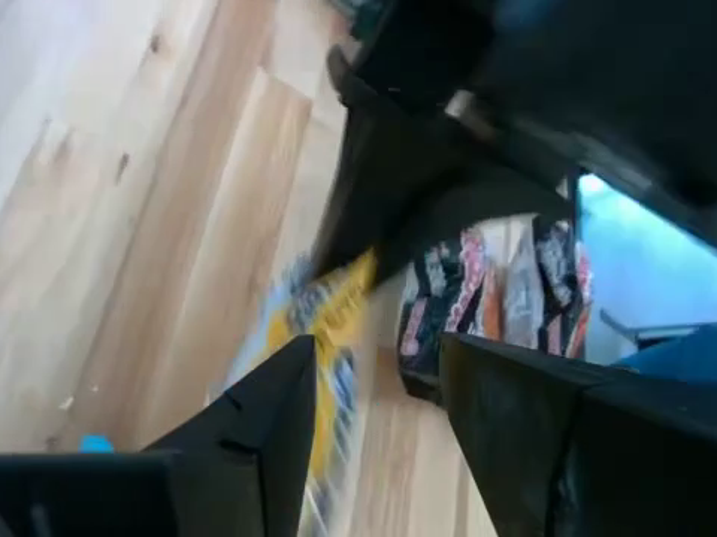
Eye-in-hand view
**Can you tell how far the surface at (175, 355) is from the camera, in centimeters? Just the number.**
23.6

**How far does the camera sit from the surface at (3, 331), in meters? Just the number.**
0.192

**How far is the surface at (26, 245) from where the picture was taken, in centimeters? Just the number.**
20.5

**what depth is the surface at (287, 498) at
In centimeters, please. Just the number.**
7.2

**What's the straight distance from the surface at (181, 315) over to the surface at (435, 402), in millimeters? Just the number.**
180

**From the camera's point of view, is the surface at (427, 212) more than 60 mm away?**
yes

